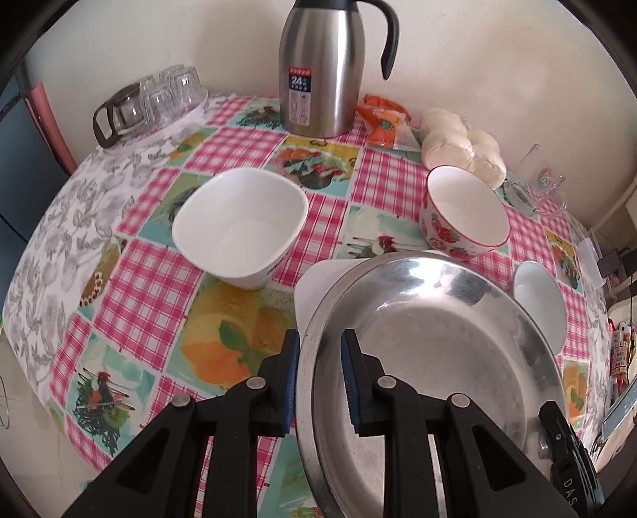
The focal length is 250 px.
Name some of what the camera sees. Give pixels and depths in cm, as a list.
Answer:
- large steel basin (433, 358): 15.4 cm
- white square bowl (238, 227): 25.6 cm
- white square plate (314, 287): 19.8 cm
- steel thermos jug (322, 67): 23.8 cm

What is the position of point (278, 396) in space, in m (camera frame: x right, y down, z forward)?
(-0.013, 0.042, 0.076)

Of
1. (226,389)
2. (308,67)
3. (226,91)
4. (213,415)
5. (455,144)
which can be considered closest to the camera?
(213,415)

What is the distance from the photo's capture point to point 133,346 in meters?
0.192

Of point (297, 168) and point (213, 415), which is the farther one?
point (297, 168)

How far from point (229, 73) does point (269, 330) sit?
0.555 m

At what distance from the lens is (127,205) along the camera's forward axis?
0.270 m

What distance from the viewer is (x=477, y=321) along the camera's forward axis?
0.172 meters

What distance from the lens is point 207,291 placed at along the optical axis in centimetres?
22.5

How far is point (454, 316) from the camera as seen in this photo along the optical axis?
173mm

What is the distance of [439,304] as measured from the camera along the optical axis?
174 millimetres

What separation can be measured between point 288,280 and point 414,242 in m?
0.150

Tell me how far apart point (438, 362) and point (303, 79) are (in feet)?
1.180

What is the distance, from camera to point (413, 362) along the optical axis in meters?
0.150

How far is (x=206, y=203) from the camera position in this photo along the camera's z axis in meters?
0.214

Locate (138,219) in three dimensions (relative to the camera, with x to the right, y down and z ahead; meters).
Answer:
(-0.241, -0.074, 0.259)

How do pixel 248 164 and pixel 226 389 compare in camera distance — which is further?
pixel 248 164

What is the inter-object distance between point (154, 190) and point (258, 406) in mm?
343
